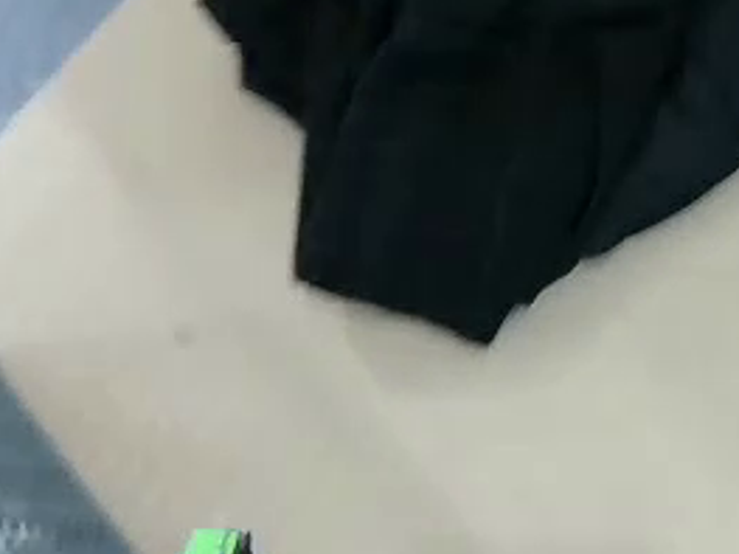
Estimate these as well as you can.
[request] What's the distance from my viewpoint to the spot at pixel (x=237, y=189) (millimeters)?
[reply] Somewhere near 550 mm.
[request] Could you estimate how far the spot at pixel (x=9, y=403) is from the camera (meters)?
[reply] The spot at pixel (x=9, y=403) sits about 0.544 m away.
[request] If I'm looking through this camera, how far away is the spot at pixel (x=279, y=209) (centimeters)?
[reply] Looks like 54.0 cm.
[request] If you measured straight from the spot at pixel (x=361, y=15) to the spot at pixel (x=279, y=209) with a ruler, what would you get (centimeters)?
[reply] ~12.3 cm
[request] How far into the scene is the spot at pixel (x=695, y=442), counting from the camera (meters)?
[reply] Depth: 0.454 m.
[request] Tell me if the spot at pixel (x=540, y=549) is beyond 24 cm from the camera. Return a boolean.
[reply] True
